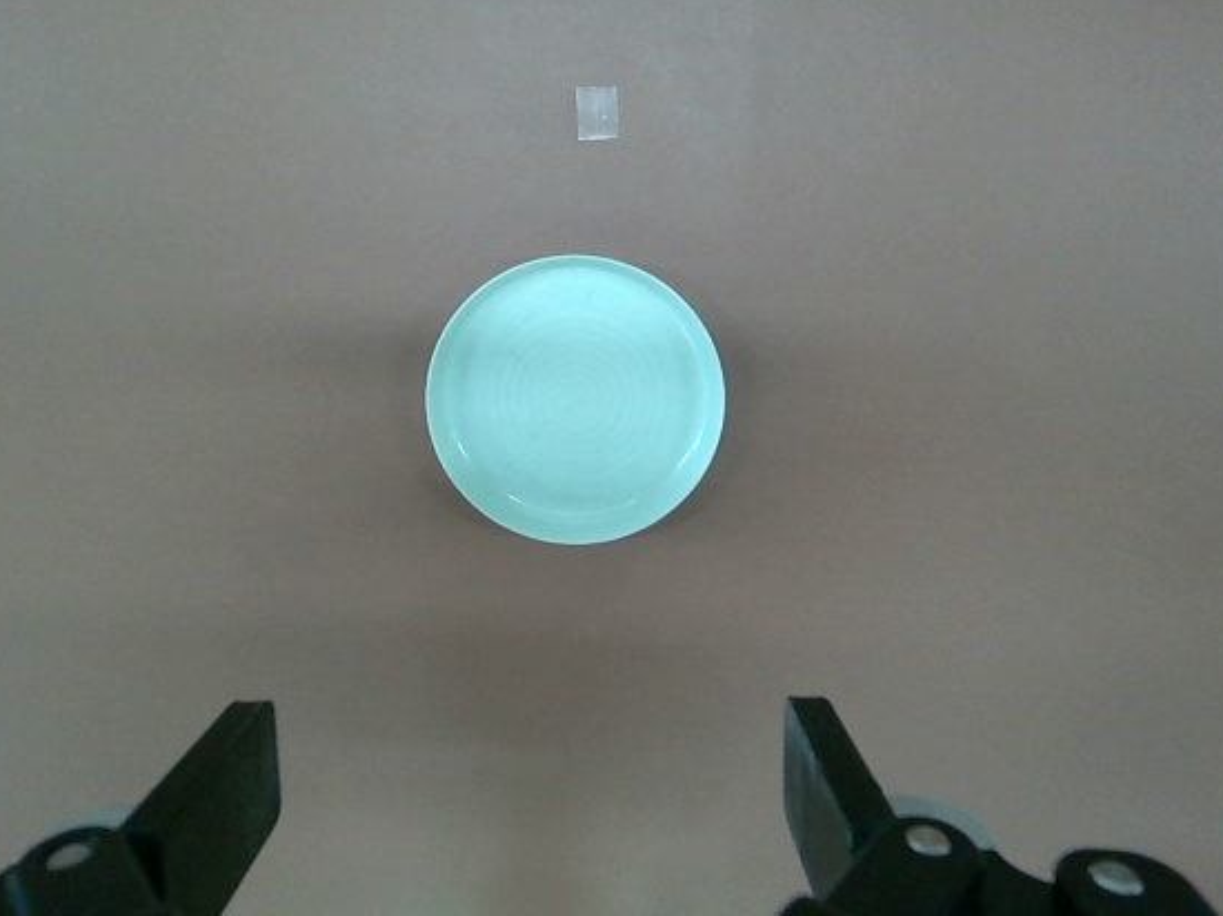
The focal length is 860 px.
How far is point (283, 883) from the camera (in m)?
0.628
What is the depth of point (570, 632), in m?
0.585
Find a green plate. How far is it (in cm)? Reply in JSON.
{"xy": [574, 392], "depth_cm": 54.5}
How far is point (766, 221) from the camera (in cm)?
52.1
